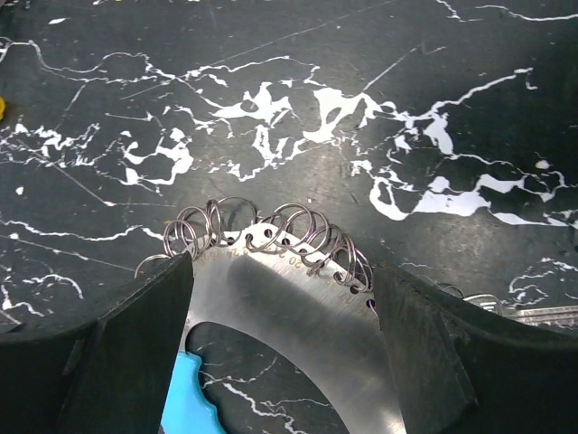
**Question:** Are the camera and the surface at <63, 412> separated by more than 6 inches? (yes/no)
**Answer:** no

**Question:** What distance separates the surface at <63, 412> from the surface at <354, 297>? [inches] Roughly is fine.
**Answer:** 5 inches

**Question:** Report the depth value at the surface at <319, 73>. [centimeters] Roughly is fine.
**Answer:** 17 centimeters

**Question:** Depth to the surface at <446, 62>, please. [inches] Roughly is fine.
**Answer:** 6 inches

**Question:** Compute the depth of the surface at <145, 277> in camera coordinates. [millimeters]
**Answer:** 114 millimeters

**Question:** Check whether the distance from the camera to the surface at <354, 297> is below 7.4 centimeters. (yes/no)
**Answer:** no

